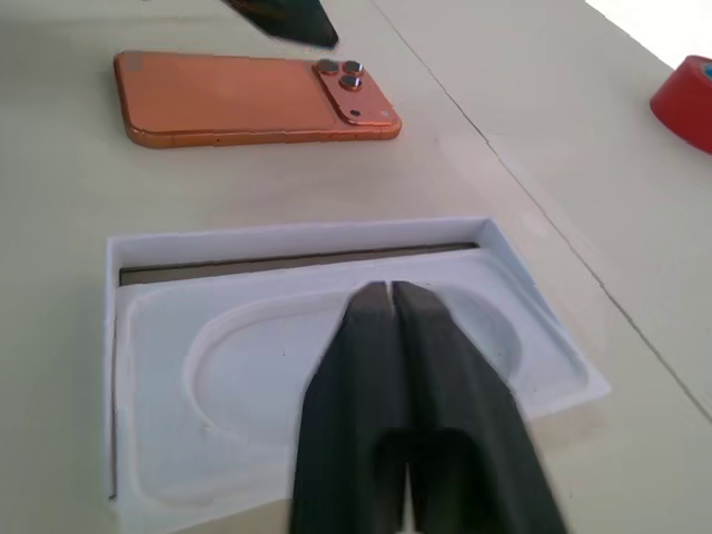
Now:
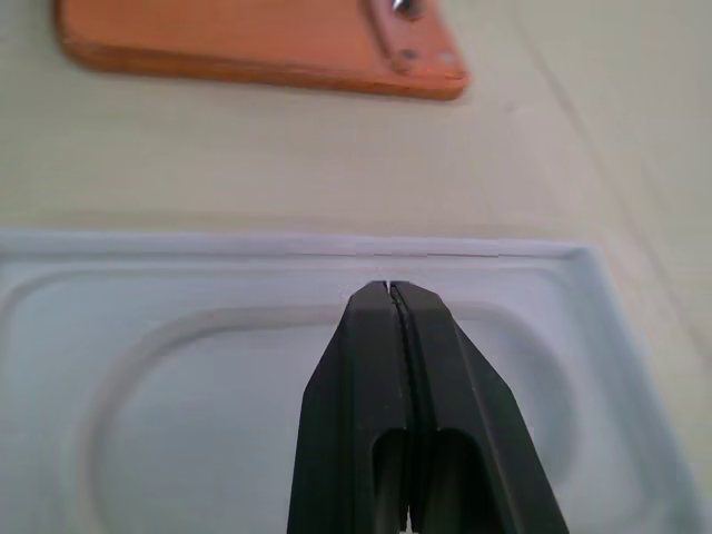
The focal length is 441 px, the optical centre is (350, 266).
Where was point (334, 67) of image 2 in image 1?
[305, 126]
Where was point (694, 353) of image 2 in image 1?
[598, 285]
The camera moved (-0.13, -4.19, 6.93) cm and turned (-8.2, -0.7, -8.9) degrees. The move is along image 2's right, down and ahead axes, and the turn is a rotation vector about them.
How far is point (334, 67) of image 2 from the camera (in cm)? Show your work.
Match in image 1: (305, 126)
Lens distortion: small
Without the rotation = (305, 126) rotated by (8.2, 0.7, 8.9) degrees = (336, 48)
Parallax in y = 48 - 67 = -19 px
Pixels from centre = 48 - 266 = -218 px
Depth = (focal length * move down - pixels from centre * move ahead) / parallax = (441 * (-4.19) - (-218) * 6.93) / (-19) = (-1847.79 - (-1510.74)) / (-19) = -337.05 / (-19) = 17.7 cm
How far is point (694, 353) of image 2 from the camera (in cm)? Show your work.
Match in image 1: (598, 285)
Lens distortion: small
Without the rotation = (598, 285) rotated by (8.2, 0.7, 8.9) degrees = (604, 261)
Parallax in y = 261 - 353 = -92 px
Pixels from centre = 261 - 266 = -5 px
Depth = (focal length * move down - pixels from centre * move ahead) / parallax = (441 * (-4.19) - (-5) * 6.93) / (-92) = (-1847.79 - (-34.65)) / (-92) = -1813.14 / (-92) = 19.7 cm
